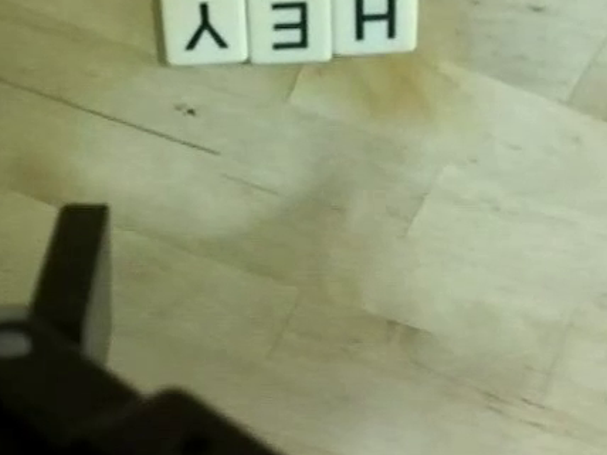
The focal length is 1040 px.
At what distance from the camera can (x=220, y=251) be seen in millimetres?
261

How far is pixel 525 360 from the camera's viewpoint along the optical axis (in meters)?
0.28

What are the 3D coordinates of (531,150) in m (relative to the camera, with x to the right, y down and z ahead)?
(0.053, -0.018, 0.253)

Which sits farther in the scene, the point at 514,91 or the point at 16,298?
the point at 16,298

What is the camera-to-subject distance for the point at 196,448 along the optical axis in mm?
92

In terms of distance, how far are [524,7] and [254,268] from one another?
3.56 inches

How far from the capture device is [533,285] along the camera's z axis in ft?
0.89

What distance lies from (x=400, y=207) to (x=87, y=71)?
83 millimetres

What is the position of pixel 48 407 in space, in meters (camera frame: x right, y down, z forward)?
(-0.025, 0.018, 0.104)

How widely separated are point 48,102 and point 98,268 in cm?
11.3

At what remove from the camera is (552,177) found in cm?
25.7

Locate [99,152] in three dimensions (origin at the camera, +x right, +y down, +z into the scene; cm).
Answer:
(-4.9, -1.8, 24.6)

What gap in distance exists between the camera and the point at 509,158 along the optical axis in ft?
0.83

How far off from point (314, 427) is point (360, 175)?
7.8cm

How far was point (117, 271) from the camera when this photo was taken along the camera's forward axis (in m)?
0.26

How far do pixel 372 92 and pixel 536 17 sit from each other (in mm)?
40

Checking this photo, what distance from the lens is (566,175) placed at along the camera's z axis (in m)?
0.26

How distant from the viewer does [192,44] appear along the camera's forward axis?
0.757ft

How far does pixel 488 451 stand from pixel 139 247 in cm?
11.3
